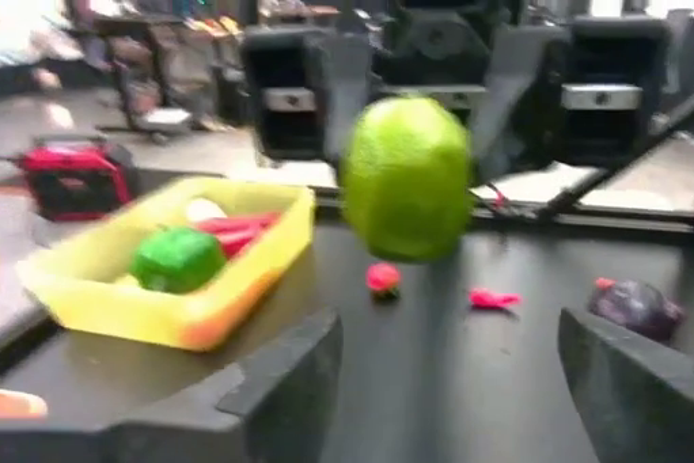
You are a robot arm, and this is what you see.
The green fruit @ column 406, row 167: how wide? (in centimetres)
3.9
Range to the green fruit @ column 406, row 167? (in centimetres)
12.5
